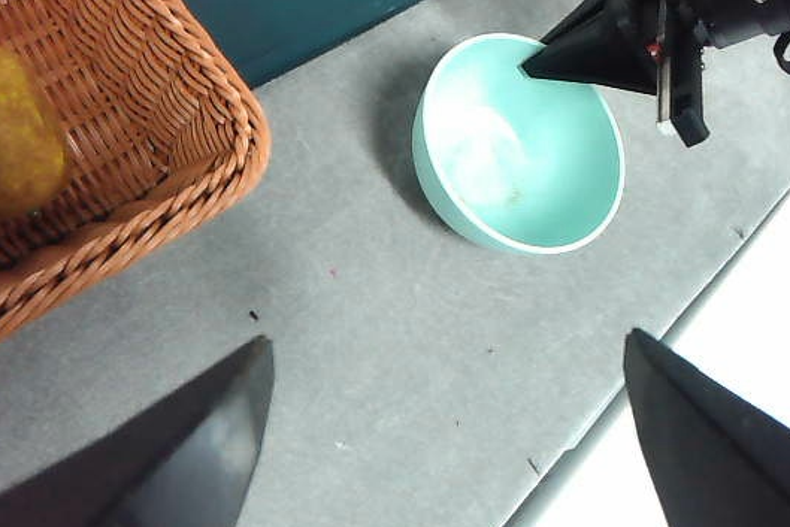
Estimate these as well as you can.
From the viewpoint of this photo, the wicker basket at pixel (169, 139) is 31 centimeters away.
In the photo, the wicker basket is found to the left of the gripper.
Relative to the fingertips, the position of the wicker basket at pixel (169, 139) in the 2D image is higher.
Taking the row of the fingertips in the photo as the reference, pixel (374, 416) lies below it.
